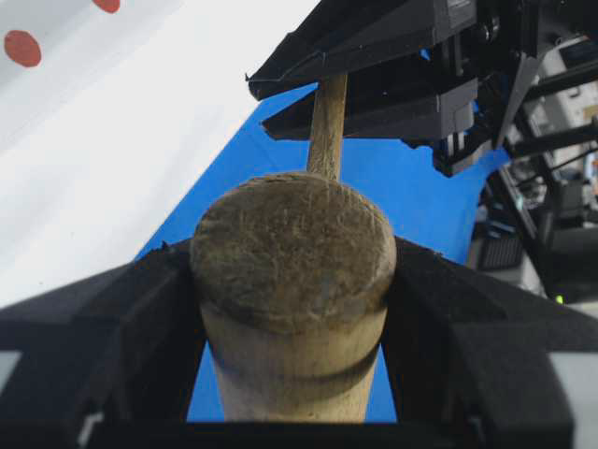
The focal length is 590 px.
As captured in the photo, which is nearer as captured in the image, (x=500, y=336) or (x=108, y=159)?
(x=500, y=336)

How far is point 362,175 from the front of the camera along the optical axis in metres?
0.49

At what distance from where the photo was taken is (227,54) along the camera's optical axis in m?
0.39

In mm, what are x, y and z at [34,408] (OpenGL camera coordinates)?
(-35, -26, -82)

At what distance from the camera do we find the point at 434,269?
0.374 ft

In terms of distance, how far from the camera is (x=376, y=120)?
0.22 metres

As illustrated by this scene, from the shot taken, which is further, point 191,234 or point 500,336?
point 191,234

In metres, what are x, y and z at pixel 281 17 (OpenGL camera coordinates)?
(-0.005, 0.151, -0.440)

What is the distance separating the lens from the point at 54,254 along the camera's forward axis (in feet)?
0.88

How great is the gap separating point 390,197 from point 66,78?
30.8 centimetres

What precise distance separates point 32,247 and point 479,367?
0.738ft

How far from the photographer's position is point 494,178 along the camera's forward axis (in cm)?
75.1

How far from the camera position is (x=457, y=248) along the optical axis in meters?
0.61

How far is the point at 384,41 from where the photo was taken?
0.604 ft

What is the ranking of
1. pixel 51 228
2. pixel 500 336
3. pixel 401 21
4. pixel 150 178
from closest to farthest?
pixel 500 336 → pixel 401 21 → pixel 51 228 → pixel 150 178

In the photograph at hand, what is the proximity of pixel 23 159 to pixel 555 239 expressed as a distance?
69.6 centimetres

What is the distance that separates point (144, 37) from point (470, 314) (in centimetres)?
28.5

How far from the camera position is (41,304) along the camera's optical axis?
10.2cm

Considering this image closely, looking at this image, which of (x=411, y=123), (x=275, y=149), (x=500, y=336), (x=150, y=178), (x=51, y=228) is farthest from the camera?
(x=275, y=149)

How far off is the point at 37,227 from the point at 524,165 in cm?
66.6

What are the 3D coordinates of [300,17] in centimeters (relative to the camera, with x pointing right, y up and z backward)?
(0.9, 15.8, -45.9)

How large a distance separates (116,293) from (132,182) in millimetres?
211

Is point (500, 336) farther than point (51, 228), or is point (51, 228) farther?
point (51, 228)
